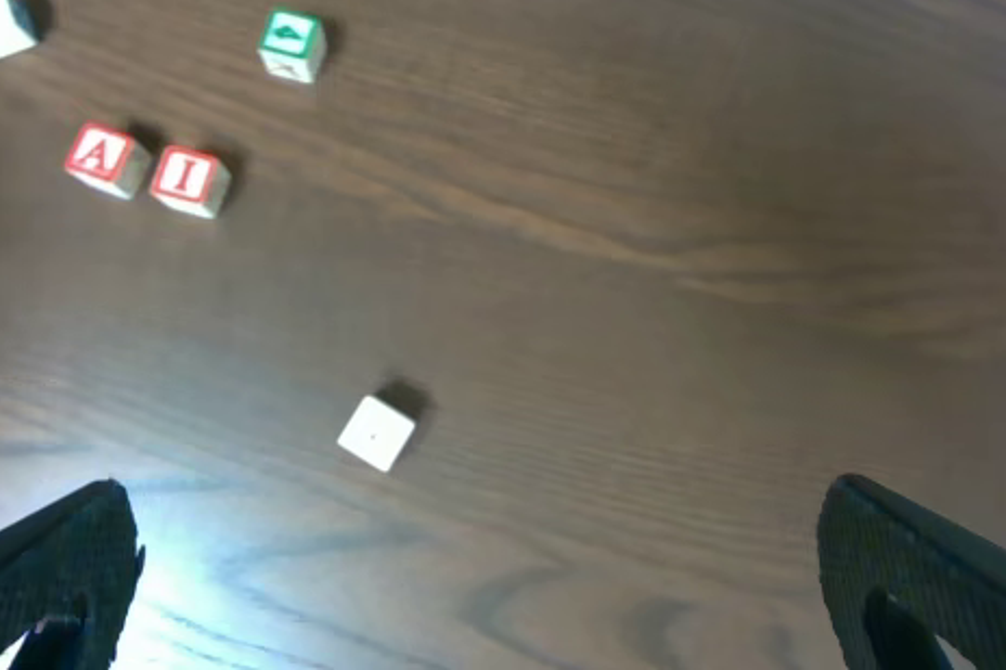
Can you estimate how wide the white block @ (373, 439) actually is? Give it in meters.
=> 0.030
